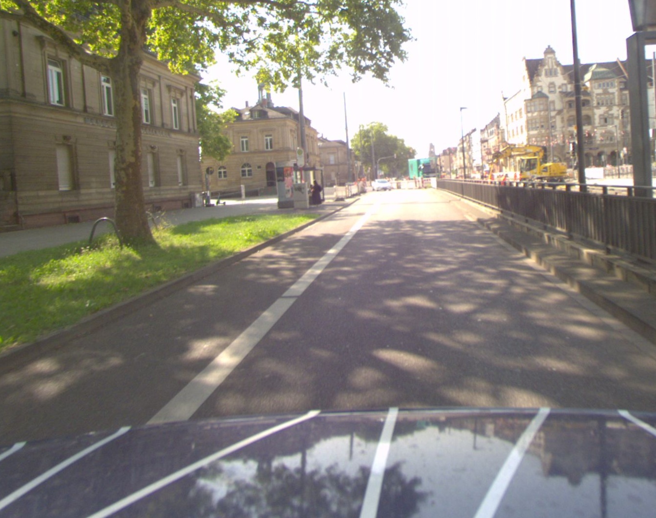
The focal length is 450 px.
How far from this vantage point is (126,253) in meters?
11.3

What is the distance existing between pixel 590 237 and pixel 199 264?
22.5ft

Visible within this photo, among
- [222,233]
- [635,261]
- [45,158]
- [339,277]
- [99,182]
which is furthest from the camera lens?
[99,182]

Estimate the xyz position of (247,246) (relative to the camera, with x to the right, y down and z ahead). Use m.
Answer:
(-1.87, -0.37, 11.54)

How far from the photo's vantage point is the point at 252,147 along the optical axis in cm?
6129

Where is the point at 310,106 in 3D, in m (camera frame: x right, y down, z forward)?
(-1.21, -11.51, 32.86)

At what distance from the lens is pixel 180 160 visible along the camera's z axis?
105ft

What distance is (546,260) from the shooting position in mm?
7221

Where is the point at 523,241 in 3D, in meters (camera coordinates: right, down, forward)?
(4.24, -0.35, 9.19)

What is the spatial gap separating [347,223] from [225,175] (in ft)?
162

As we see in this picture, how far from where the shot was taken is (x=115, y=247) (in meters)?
11.5

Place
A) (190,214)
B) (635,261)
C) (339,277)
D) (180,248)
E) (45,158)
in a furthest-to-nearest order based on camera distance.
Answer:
(190,214) > (45,158) > (180,248) > (339,277) > (635,261)

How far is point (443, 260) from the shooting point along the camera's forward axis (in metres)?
8.52

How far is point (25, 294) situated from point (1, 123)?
14930mm

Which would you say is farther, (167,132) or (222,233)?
(167,132)

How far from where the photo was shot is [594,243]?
6.02 metres

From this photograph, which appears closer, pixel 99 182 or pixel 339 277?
pixel 339 277

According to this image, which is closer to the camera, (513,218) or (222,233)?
(513,218)

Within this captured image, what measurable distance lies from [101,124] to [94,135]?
34.5 inches

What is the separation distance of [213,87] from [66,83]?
22993mm

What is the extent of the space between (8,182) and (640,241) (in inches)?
852

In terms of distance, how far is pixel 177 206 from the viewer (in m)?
31.1

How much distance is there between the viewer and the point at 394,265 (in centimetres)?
843
